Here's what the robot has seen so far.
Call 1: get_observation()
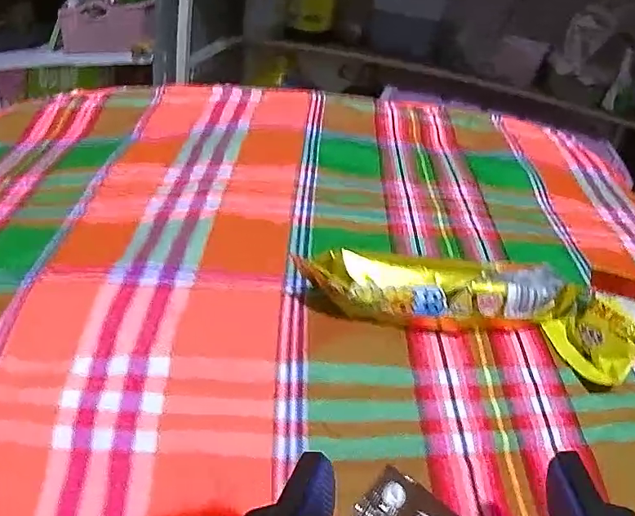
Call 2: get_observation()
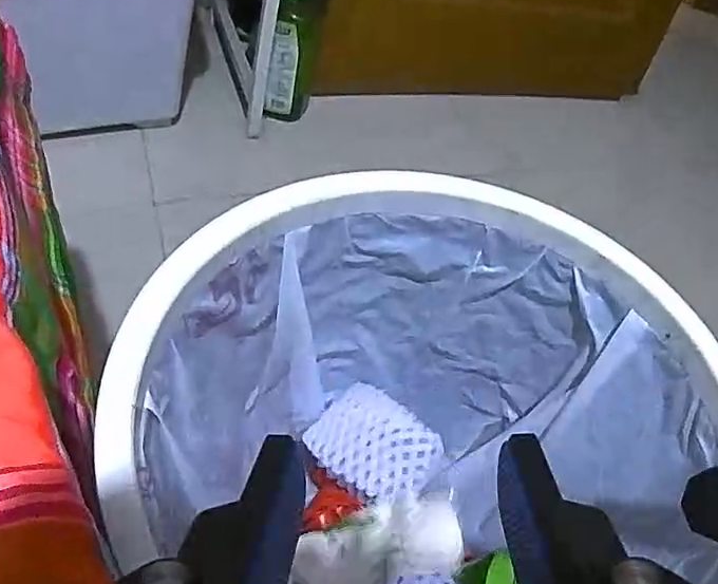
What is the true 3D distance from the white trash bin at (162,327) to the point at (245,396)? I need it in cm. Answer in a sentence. The white trash bin at (162,327) and the point at (245,396) sit about 9.9 centimeters from each other.
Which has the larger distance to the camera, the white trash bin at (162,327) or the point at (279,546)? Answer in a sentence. As for the white trash bin at (162,327) and the point at (279,546), the farther away is the white trash bin at (162,327).
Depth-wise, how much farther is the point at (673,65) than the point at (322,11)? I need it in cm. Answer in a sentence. The extra depth of the point at (673,65) over the point at (322,11) is 68.9 centimeters.
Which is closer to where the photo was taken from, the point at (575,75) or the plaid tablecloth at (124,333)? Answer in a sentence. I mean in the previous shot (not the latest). From the camera's viewpoint, the closer of the point at (575,75) and the plaid tablecloth at (124,333) is the plaid tablecloth at (124,333).
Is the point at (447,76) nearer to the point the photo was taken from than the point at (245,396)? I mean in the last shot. nope
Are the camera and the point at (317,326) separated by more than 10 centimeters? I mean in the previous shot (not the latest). yep
